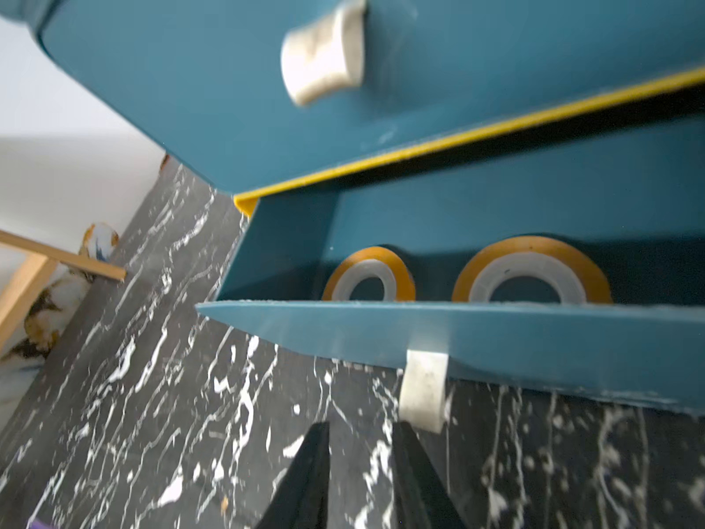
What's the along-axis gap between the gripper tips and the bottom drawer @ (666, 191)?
5.3 centimeters
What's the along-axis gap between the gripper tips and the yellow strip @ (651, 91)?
0.8 centimeters
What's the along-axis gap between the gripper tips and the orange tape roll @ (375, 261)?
8.6 centimeters
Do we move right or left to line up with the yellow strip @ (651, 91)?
right
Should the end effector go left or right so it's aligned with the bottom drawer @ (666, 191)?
right
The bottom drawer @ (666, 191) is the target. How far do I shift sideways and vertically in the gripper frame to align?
11.8 centimeters to the right and 6.1 centimeters up
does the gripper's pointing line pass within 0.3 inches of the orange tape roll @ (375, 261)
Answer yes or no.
no
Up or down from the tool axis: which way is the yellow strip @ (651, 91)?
up
